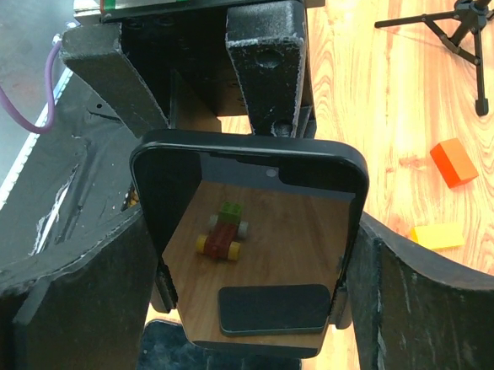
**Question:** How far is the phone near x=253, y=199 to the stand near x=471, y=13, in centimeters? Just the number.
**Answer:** 46.1

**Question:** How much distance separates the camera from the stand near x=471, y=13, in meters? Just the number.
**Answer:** 0.442

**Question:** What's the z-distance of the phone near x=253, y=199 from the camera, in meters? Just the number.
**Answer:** 0.115

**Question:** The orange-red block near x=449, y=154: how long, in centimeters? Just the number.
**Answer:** 5.3

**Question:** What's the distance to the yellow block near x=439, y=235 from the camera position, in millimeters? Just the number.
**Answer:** 379

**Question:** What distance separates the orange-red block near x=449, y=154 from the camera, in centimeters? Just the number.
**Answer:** 40.8

